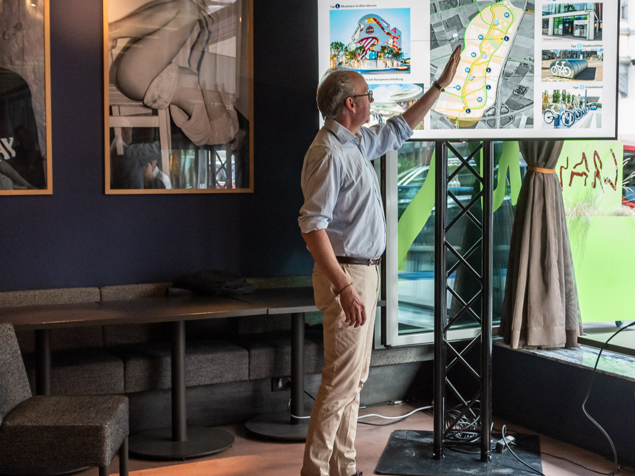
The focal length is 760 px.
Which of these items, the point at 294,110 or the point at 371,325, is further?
the point at 294,110

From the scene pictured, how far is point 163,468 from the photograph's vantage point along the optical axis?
141 inches

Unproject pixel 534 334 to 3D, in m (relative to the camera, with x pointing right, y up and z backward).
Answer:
(1.13, -0.50, -3.91)

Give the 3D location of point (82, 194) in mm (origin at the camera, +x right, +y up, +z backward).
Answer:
(-1286, 241, -4218)

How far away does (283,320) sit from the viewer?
185 inches

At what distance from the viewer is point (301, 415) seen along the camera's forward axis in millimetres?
4102

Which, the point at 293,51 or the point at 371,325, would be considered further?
the point at 293,51

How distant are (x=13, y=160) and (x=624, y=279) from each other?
3387mm

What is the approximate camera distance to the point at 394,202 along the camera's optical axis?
13.8ft

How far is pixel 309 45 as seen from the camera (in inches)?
184

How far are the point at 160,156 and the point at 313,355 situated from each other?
1.42 m

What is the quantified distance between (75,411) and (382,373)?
202cm

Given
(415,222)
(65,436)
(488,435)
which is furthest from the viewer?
(415,222)

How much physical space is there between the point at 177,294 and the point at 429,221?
58.3 inches

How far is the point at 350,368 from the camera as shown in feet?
9.76

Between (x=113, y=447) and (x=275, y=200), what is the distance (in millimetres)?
2089

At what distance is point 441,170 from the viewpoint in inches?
140

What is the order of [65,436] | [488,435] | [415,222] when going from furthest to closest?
[415,222]
[488,435]
[65,436]

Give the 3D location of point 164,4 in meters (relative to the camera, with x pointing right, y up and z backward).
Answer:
(-0.86, 1.32, -4.28)

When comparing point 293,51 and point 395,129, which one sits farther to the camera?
point 293,51

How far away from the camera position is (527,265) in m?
3.87

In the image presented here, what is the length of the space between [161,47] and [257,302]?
1569 millimetres

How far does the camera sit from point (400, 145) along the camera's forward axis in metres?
3.37
